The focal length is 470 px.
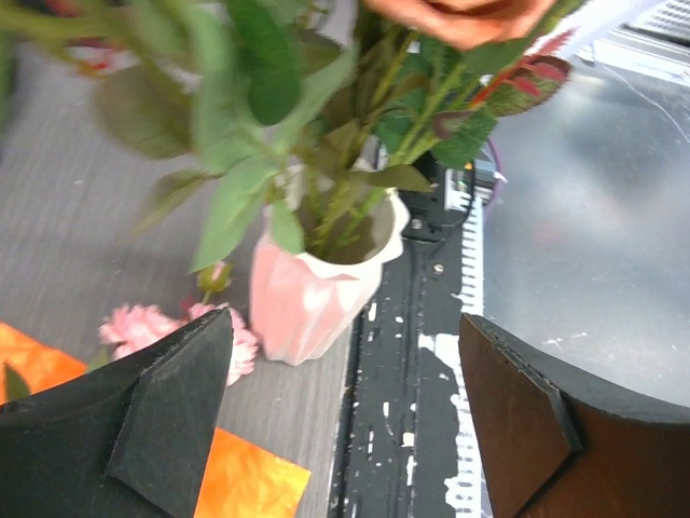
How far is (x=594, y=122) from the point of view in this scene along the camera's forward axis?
641 mm

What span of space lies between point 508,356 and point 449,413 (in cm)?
37.4

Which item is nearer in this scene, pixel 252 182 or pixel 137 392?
pixel 137 392

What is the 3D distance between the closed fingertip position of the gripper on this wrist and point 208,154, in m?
0.06

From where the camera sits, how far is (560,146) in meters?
0.61

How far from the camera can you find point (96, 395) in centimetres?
7.9

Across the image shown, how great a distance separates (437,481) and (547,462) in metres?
0.38

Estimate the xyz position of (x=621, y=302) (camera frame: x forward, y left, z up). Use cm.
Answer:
(53.8, -32.4, -5.1)

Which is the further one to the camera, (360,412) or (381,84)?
(360,412)

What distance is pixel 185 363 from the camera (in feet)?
0.35

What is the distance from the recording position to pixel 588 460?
6.8cm

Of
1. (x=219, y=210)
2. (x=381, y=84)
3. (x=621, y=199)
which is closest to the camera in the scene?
(x=219, y=210)

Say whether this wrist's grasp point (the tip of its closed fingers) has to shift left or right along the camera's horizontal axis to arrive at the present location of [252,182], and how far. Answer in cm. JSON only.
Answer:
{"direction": "left", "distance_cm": 2.8}

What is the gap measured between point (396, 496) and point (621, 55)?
2.340 feet

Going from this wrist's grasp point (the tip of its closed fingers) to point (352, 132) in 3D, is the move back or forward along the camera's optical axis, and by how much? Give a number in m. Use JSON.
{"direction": "forward", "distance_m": 0.050}

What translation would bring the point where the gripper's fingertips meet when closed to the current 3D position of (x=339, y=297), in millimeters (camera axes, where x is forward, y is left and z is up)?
(108, 2, -2)

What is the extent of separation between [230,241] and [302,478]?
0.32 metres

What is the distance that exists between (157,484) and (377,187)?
0.16 metres

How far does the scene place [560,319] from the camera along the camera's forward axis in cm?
51.2

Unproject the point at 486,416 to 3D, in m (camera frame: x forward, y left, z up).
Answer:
(0.117, -0.036, -0.040)

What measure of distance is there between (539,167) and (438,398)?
32.9 centimetres

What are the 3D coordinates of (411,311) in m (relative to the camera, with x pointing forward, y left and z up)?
(0.481, -0.069, -0.054)

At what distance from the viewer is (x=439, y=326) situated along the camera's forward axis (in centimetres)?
47.9

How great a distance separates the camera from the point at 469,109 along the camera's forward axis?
184 mm

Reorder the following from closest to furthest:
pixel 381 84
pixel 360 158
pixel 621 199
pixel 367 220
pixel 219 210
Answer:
pixel 219 210
pixel 381 84
pixel 360 158
pixel 367 220
pixel 621 199

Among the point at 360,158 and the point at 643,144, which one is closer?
the point at 360,158

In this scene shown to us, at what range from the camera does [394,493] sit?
0.41 m
